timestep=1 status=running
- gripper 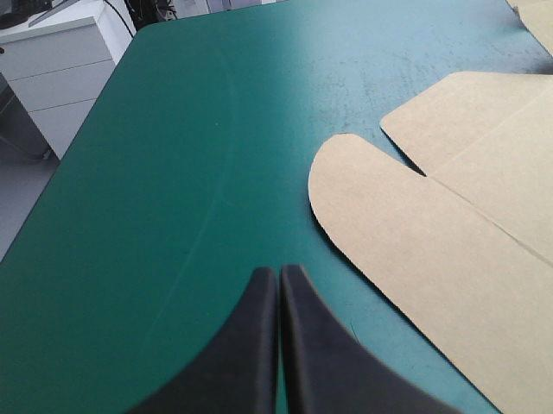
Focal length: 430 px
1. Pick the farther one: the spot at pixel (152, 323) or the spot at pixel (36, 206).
spot at pixel (36, 206)
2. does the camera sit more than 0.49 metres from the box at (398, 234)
no
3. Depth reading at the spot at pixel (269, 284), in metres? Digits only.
0.104
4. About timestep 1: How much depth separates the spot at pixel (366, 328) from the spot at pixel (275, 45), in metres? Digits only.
0.302
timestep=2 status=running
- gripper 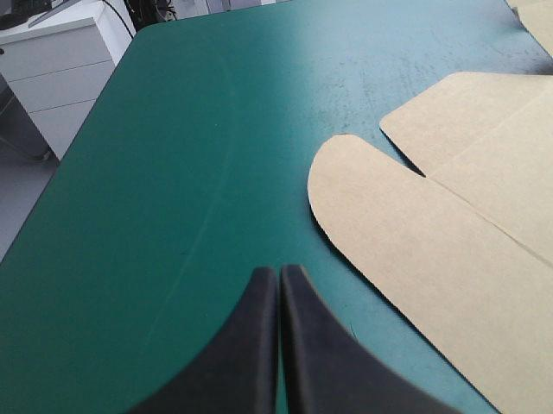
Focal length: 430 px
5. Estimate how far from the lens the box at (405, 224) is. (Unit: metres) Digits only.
0.324
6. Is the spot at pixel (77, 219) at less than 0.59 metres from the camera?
yes
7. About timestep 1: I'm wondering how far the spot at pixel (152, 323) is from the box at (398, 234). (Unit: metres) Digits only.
0.190
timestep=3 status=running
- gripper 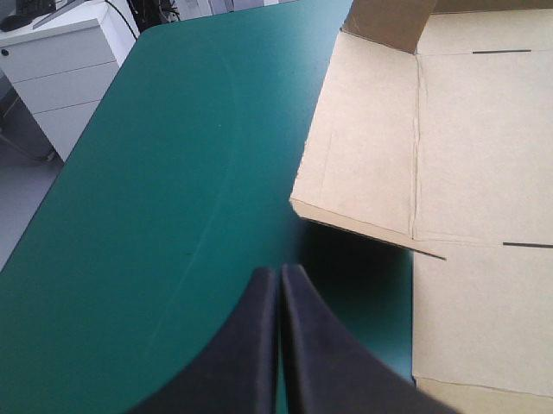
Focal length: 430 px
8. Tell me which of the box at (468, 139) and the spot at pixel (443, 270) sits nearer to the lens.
spot at pixel (443, 270)
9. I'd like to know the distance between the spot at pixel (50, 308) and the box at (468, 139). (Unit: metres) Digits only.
0.372
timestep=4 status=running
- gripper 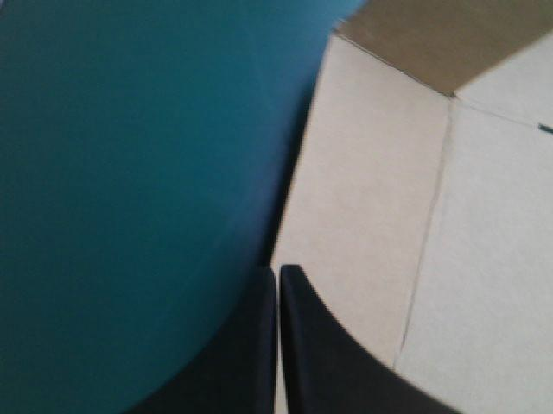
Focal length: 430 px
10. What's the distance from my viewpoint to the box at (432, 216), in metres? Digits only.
0.276
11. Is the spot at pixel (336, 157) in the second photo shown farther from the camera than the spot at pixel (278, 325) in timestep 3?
yes
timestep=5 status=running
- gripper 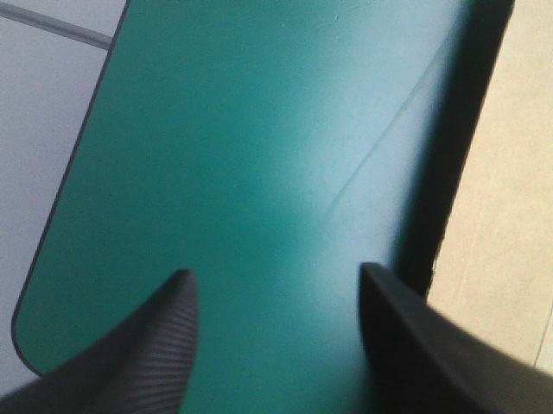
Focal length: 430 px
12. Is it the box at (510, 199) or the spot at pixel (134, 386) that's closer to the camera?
spot at pixel (134, 386)
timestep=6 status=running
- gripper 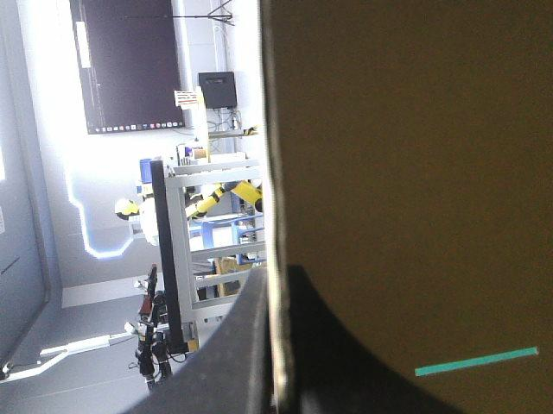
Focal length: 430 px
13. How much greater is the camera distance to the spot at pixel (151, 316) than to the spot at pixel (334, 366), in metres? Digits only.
1.822
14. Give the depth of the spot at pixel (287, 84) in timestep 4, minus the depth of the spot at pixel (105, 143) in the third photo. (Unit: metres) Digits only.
-0.207
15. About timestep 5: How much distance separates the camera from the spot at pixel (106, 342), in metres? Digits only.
0.081
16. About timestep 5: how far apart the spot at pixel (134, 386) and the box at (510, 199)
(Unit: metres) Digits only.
0.241
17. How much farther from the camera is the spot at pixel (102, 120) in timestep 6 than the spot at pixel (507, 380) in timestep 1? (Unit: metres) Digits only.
5.242
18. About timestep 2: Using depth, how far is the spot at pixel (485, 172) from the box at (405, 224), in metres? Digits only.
0.086
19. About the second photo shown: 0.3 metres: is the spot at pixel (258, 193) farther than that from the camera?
yes
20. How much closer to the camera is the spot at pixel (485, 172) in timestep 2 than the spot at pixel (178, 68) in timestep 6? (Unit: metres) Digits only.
5.281
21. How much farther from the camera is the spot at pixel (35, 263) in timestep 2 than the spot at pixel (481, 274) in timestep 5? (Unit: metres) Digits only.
0.122
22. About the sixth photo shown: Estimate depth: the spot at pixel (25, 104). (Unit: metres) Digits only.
5.185
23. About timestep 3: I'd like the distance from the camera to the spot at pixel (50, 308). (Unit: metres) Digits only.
0.336
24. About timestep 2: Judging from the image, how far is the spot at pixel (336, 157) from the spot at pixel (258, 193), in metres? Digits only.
0.079
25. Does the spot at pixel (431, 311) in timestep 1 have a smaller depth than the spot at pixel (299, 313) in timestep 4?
no
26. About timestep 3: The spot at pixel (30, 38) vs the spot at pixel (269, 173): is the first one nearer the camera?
no
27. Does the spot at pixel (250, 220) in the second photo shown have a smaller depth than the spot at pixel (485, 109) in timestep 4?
no
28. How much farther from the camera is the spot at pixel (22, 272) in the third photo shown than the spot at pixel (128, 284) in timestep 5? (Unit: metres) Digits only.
0.103
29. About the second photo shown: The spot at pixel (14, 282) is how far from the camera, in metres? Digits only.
0.360
